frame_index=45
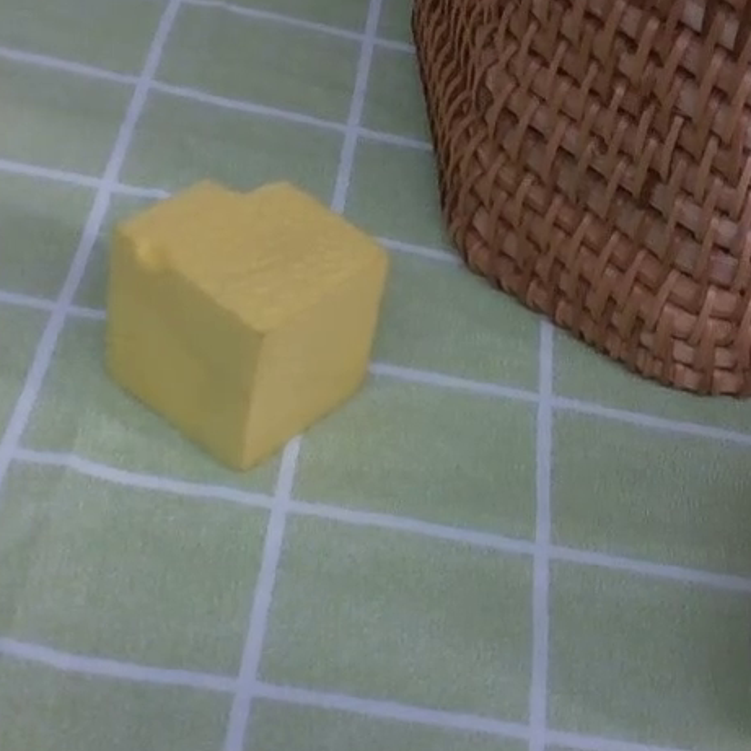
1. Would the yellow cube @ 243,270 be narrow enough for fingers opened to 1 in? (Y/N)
N
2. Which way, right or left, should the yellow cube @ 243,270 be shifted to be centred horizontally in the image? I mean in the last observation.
right
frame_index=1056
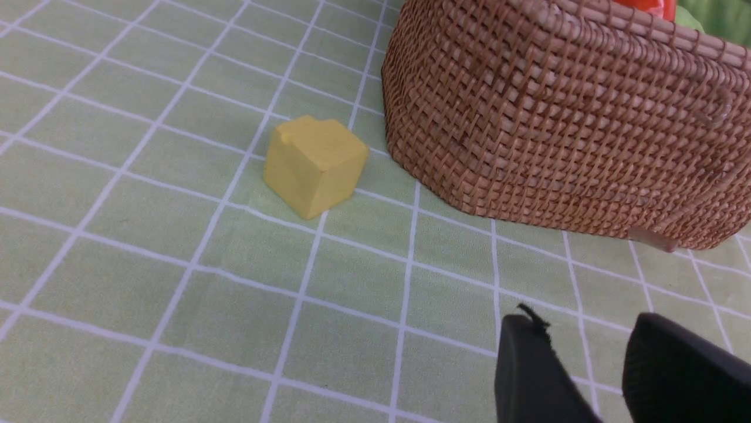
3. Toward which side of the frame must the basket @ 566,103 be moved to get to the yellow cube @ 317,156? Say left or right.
left
